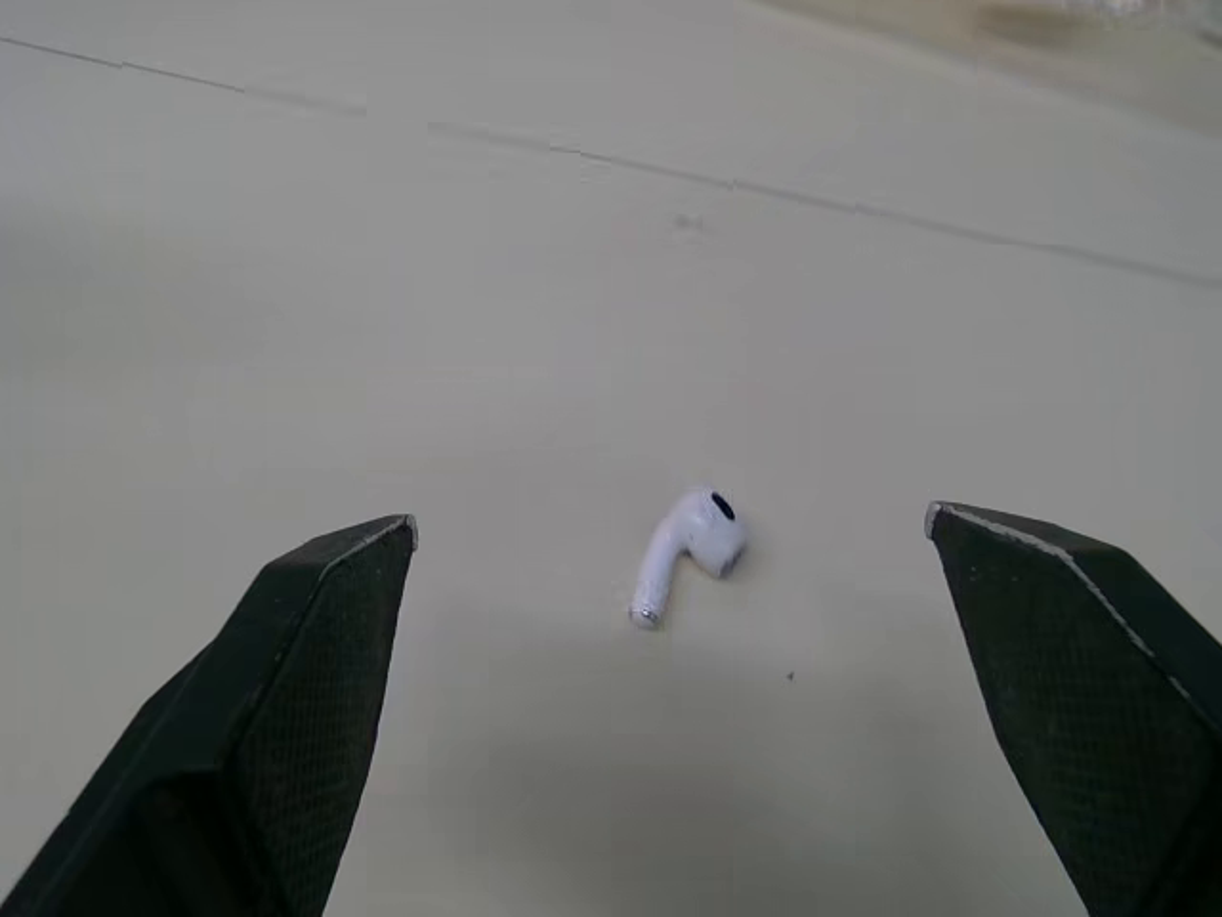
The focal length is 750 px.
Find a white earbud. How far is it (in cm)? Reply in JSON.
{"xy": [701, 526], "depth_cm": 15.8}
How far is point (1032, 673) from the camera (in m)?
0.078
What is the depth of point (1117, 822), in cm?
6.5
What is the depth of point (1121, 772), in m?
0.064
